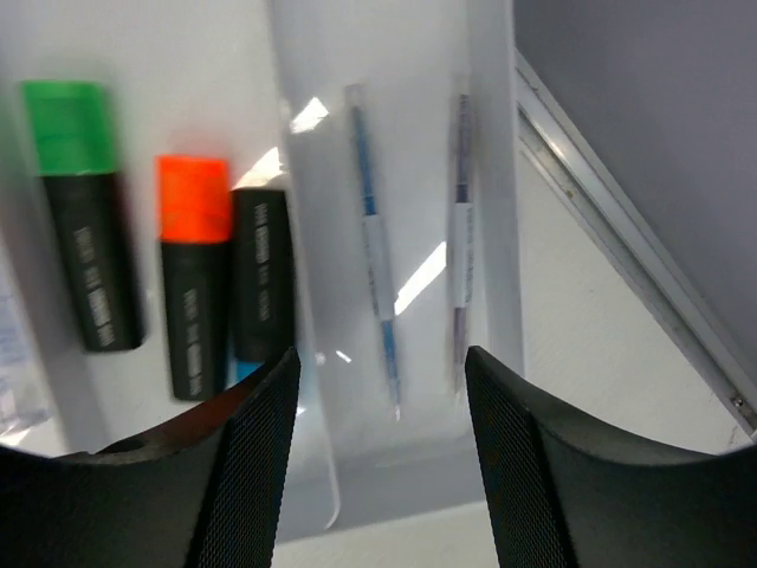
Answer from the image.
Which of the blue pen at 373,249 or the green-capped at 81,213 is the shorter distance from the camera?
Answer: the green-capped
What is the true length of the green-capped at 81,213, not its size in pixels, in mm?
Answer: 105 millimeters
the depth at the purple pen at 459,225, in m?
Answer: 0.216 meters
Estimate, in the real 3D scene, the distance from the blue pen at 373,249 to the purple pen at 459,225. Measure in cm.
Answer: 4.2 centimeters
